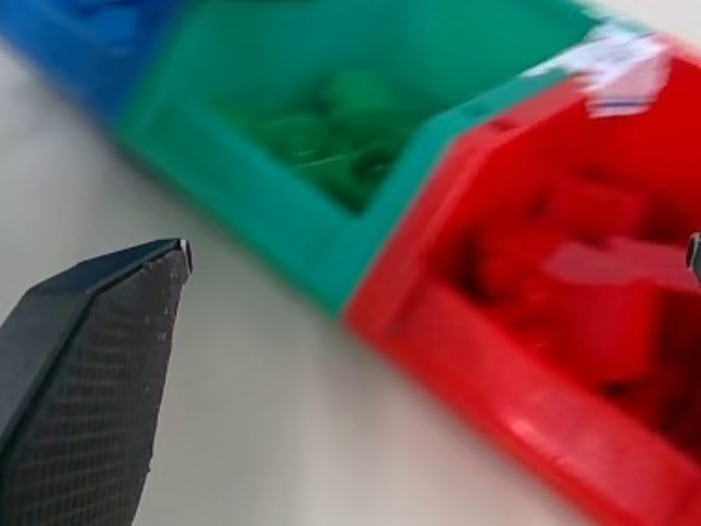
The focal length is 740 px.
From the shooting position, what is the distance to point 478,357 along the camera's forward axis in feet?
0.694

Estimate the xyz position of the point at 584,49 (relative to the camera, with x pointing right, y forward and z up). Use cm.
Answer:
(8.9, 27.1, 8.2)

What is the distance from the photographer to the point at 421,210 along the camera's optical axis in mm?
219

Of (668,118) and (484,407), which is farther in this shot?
(668,118)

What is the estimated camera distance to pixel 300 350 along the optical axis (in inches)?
9.56

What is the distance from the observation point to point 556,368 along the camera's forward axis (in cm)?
20.0

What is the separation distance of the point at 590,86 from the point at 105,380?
0.220 metres

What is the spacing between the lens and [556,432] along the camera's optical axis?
0.656 feet

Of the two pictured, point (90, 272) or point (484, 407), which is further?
point (484, 407)

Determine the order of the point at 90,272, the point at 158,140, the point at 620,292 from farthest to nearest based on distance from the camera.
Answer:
1. the point at 158,140
2. the point at 620,292
3. the point at 90,272

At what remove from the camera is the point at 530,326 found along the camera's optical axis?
214 millimetres

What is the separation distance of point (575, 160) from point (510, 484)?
12.0 centimetres

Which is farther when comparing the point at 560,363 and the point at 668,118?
the point at 668,118

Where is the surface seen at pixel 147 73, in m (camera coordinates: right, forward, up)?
(-0.073, 0.268, 0.069)

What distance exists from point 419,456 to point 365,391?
0.027m

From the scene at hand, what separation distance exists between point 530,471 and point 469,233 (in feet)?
0.239

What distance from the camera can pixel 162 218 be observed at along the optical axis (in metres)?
0.284

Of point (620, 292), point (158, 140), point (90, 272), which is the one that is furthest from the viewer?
point (158, 140)

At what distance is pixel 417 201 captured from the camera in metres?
0.220

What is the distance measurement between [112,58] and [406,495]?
190 mm

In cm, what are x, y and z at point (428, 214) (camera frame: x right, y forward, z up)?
(2.3, 21.8, 1.5)

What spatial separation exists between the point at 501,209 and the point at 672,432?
0.085m

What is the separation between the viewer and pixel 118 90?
276mm
